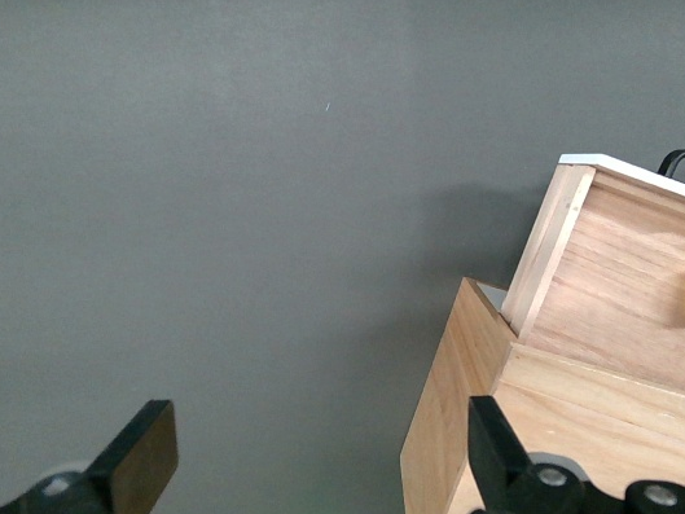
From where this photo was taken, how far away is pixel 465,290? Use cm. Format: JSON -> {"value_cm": 57.9}
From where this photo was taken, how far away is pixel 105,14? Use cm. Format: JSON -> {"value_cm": 55.2}
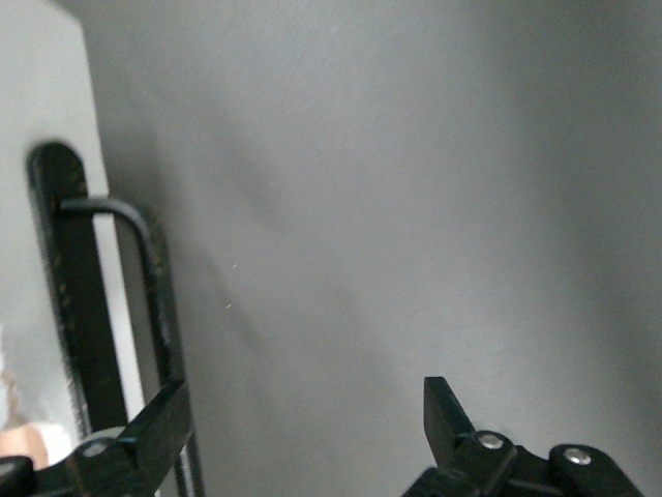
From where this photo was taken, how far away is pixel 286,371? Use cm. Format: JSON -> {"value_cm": 32.1}
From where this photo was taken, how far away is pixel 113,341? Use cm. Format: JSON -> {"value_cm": 17.8}
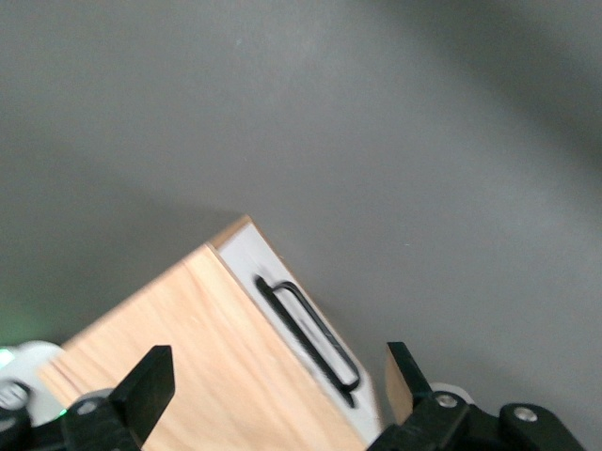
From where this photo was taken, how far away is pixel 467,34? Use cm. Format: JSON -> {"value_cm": 51.3}
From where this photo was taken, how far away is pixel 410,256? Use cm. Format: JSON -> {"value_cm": 57.7}
